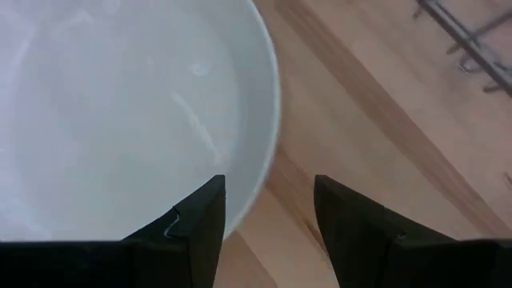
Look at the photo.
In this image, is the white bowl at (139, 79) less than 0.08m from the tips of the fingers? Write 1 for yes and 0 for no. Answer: 0
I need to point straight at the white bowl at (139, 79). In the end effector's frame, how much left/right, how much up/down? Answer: left by 0.092m, then up by 0.033m
